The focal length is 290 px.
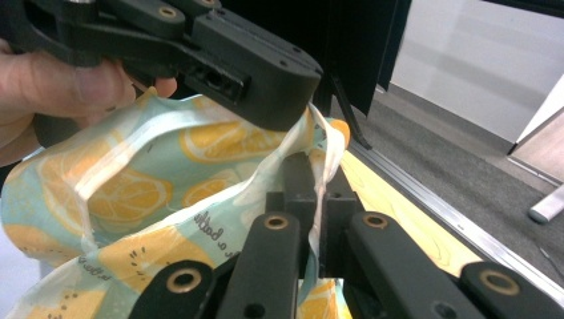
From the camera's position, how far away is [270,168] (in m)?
0.107

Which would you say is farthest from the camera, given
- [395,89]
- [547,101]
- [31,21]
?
[395,89]

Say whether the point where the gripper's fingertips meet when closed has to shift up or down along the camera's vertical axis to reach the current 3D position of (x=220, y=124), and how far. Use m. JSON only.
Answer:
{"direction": "up", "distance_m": 0.024}

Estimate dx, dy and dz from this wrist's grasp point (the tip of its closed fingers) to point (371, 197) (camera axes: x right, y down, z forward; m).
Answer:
(0.140, 0.057, 0.364)

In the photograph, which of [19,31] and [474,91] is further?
[474,91]

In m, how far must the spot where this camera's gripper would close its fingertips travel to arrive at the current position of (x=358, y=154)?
1.370

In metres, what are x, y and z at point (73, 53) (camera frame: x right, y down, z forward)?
(-0.056, -0.028, 0.078)

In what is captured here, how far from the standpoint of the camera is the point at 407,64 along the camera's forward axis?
5.356 ft

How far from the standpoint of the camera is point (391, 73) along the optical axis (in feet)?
5.717

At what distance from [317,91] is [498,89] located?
0.837m

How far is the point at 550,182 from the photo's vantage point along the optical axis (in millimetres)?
1273

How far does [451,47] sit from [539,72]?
1.219 feet

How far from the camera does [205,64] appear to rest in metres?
0.084

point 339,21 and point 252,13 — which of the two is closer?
point 252,13

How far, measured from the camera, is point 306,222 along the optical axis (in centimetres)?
8.1

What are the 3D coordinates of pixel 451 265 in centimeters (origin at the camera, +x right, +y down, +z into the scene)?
(23.1, 14.5, 39.0)

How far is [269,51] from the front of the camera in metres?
0.085

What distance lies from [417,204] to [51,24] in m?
1.312

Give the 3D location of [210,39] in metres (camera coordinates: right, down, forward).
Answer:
(-0.021, -0.035, 0.084)

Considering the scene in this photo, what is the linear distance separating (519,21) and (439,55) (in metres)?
0.348

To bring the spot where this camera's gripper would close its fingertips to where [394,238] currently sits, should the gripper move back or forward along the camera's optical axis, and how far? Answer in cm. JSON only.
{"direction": "back", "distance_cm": 4.8}

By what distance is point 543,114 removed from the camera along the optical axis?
51.87 inches

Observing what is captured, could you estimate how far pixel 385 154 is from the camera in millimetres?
1424

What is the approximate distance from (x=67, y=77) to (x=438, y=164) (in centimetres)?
151.5

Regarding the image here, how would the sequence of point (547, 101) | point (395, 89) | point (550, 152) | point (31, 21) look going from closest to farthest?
1. point (31, 21)
2. point (547, 101)
3. point (550, 152)
4. point (395, 89)

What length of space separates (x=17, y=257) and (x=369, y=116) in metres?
1.568

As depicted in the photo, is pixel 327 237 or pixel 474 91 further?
pixel 474 91
